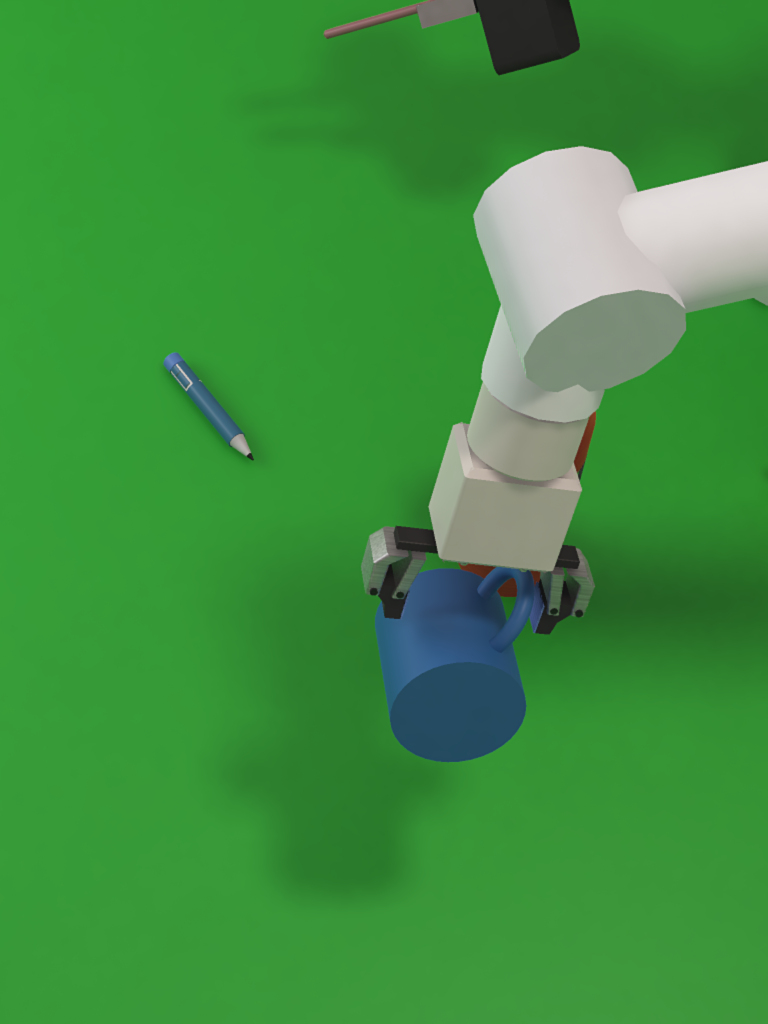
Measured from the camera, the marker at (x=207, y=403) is 1.50 m away.
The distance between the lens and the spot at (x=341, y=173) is 1.64 m.
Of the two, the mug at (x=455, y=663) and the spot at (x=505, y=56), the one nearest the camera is the mug at (x=455, y=663).
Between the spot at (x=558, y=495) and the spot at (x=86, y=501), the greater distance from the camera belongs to the spot at (x=86, y=501).
